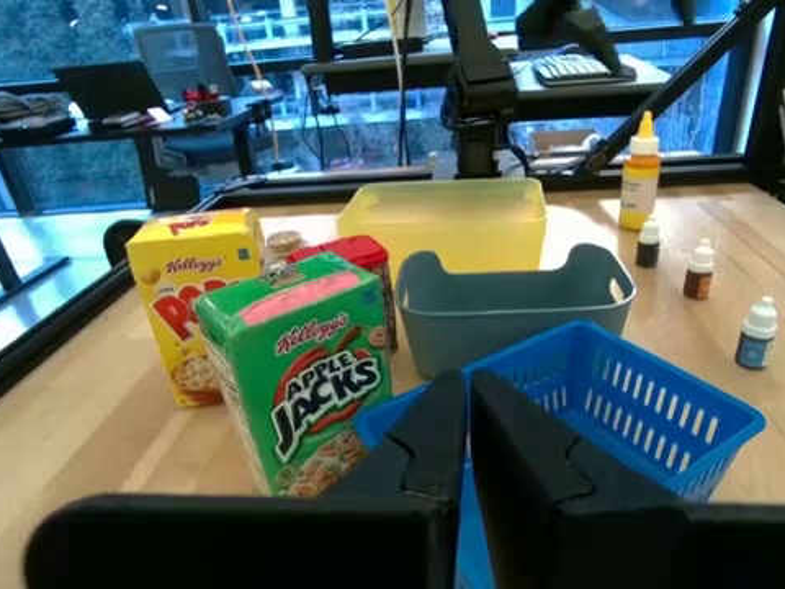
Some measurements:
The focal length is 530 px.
lateral/vertical alignment correction for the blue basket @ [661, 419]
Measure in m. Positive means left and down.
=> -0.117, 0.096
What's the sideways correction so the jaws line up with the green box @ [295, 332], in m? Count left as positive.
=> 0.061
How far are the gripper fingertips from the yellow box @ [192, 251], in m?
=> 0.249
How far must the arm move sideways so the gripper is aligned with the red box @ [360, 247], in m? Count left as positive.
=> 0.049
Approach-axis distance from fingertips to the red box @ [360, 247], please. Measure in m.
=> 0.267
